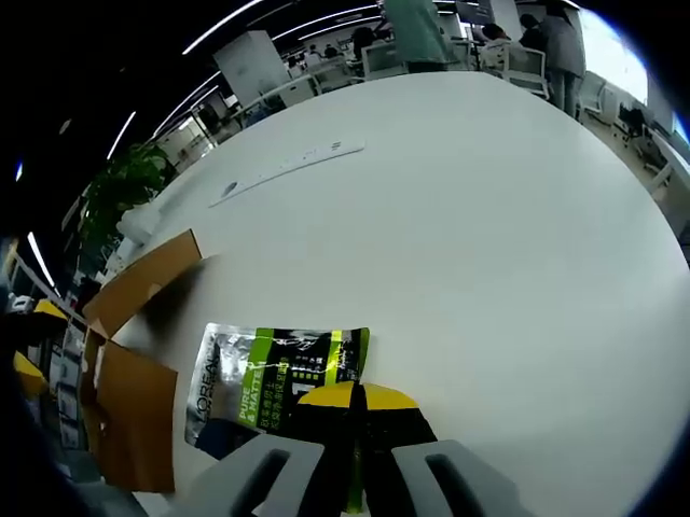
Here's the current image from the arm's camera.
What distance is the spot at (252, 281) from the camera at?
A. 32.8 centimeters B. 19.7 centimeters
B. 19.7 centimeters
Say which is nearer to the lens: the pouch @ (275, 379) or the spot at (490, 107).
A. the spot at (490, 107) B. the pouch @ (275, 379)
B. the pouch @ (275, 379)
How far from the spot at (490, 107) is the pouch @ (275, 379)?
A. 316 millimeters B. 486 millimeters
B. 486 millimeters
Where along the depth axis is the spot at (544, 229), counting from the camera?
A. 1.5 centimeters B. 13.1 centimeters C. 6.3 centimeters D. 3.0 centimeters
B. 13.1 centimeters
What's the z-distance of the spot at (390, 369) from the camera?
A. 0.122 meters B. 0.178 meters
A. 0.122 meters
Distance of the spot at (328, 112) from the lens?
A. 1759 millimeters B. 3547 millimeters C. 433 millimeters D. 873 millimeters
C. 433 millimeters
